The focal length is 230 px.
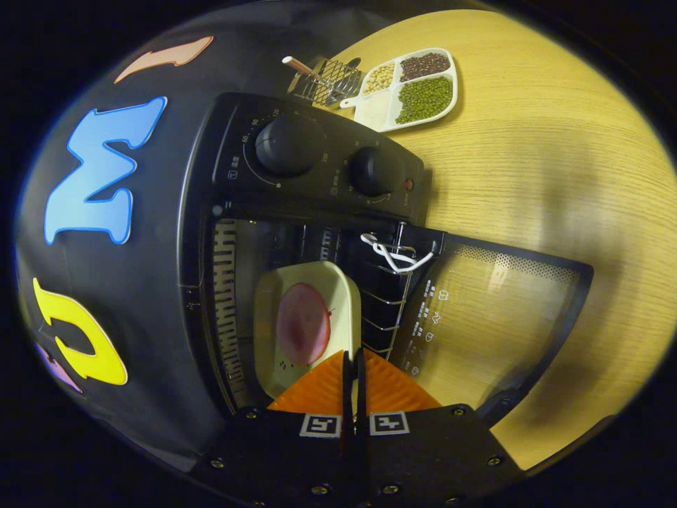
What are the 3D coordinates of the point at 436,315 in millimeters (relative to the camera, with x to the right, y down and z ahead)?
(85, 61, 179)

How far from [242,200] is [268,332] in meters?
0.160

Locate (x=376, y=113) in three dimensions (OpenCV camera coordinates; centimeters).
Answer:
(4.3, -19.3, 22.2)

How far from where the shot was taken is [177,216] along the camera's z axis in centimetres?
9.0

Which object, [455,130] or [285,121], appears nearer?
[285,121]

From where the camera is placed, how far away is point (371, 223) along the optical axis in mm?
167

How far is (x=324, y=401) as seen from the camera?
8.0 centimetres

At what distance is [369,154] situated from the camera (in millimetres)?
134

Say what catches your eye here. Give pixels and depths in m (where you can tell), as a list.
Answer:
- black electric oven (319, 162): 0.124 m
- wire rack (391, 296)
- wire utensil basket (324, 77)
- pale plate (271, 296): 0.212 m

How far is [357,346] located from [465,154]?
0.195 m

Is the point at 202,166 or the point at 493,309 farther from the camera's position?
the point at 493,309

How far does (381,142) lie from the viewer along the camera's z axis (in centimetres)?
14.6

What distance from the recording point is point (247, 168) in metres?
0.103

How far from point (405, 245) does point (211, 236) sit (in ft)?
0.442

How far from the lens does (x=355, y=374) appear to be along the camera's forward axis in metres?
0.114

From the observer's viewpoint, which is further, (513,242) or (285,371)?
(285,371)

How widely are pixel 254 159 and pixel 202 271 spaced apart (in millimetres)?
72

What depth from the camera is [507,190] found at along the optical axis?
131 millimetres
